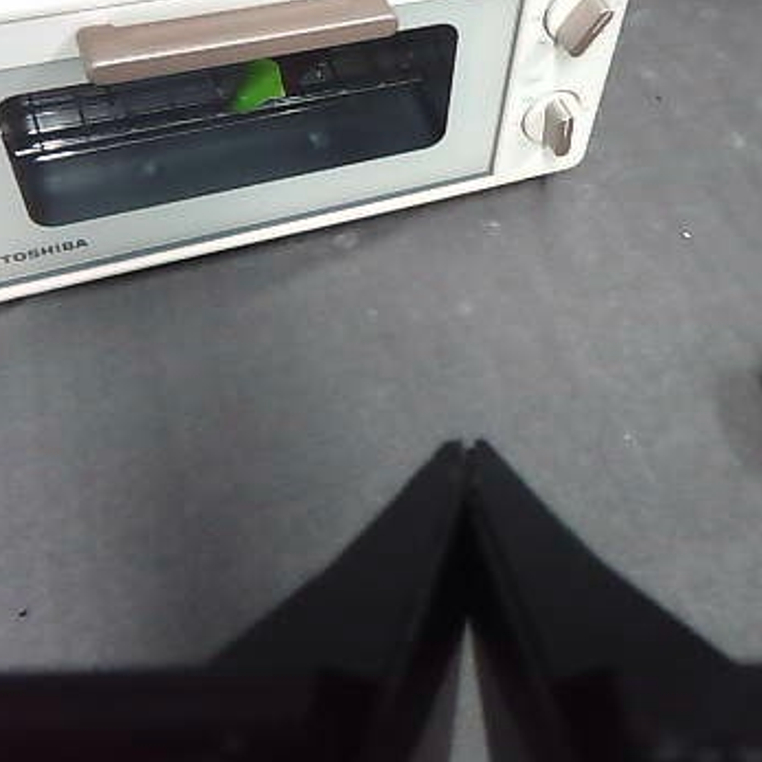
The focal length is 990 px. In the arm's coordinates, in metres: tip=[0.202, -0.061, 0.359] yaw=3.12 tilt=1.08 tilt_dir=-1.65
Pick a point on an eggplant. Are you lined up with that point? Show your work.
Eggplant: pixel (255, 84)
Spot straight below the gripper: below the image
Gap right in the image ≈ -0.082 m
Gap up in the image ≈ 0.336 m
Image right, in the arm's axes = (cos(yaw), sin(yaw)) = (cos(3.12), sin(3.12)) = (-1.000, 0.022)
Image up, in the arm's axes = (-sin(yaw), cos(yaw)) = (-0.022, -1.000)
Move = gap right × image right + gap up × image up = -0.082 × (-1.000, 0.022) + 0.336 × (-0.022, -1.000) = (0.075, -0.338) m
Goal = tip + move = (0.202, -0.061) + (0.075, -0.338) = (0.277, -0.399) m
Distance to move = √(0.075² + (-0.338)²) = 0.346 m
Lined up (within 0.02 m)? 0.346 ≥ 0.02, so no
